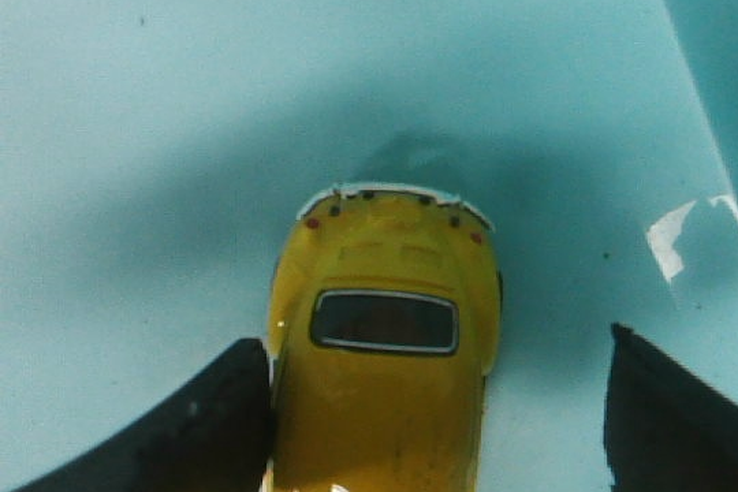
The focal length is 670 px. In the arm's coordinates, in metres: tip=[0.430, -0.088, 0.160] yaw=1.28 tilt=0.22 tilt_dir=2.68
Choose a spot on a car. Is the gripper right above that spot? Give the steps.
Car: pixel (384, 317)
Where the gripper would land: (435, 419)
Gap right in the image ≈ -0.009 m
Gap up in the image ≈ 0.017 m
Image right, in the arm's axes = (cos(yaw), sin(yaw)) = (cos(1.28), sin(1.28)) = (0.287, 0.958)
Image up, in the arm's axes = (-sin(yaw), cos(yaw)) = (-0.958, 0.287)
Move = gap right · image right + gap up · image up = -0.009 · (0.287, 0.958) + 0.017 · (-0.958, 0.287) = (-0.019, -0.004) m
Goal = tip + move = (0.430, -0.088) + (-0.019, -0.004) = (0.411, -0.092) m
Length of the move = √((-0.019)² + (-0.004)²) = 0.019 m
Lined up (within 0.02 m)? 0.019 < 0.02, so yes
